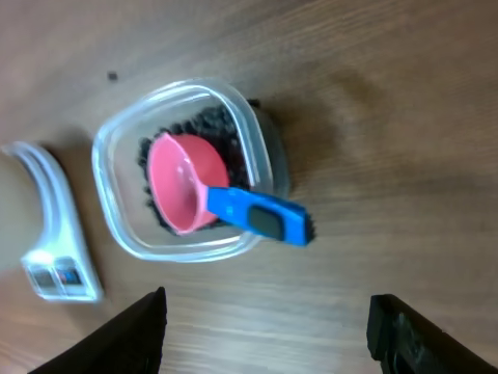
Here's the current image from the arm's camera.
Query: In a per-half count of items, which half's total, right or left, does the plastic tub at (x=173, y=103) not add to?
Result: right
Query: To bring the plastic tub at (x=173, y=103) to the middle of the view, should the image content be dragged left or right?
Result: right
